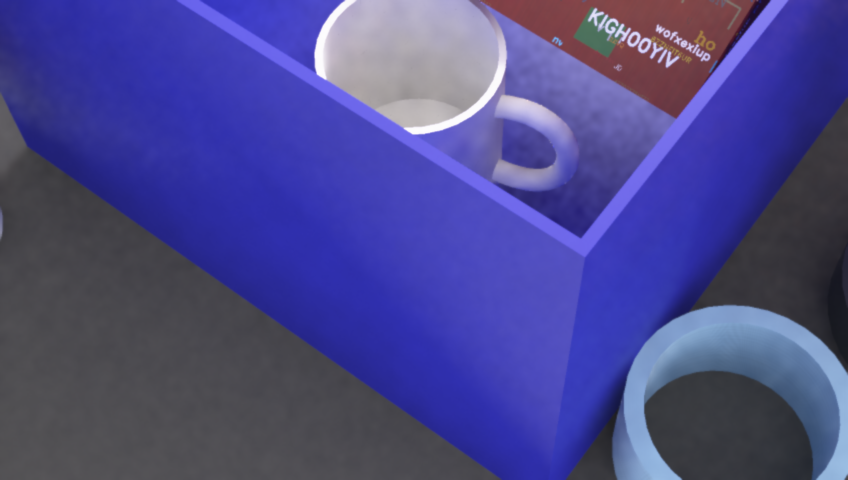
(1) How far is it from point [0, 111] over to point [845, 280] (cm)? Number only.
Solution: 40.2
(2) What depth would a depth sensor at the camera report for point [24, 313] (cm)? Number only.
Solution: 63.3
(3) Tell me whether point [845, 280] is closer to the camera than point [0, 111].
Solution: Yes
